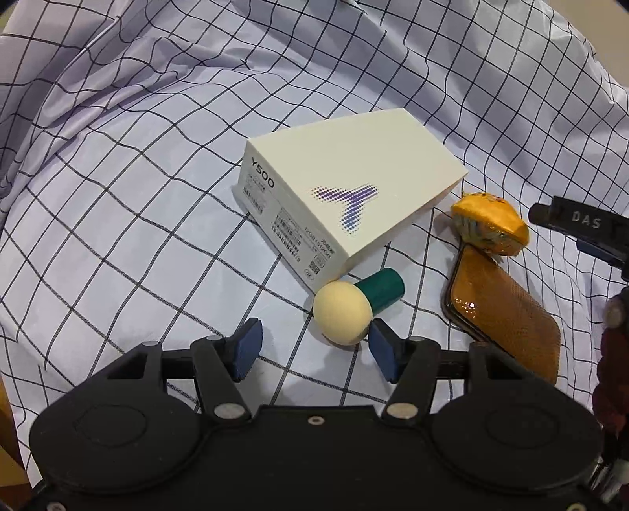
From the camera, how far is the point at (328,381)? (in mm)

That's 156 mm.

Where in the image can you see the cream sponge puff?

(343,313)

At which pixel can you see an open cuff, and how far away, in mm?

This image doesn't seem to have an open cuff in it.

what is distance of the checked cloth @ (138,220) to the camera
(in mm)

174 mm.

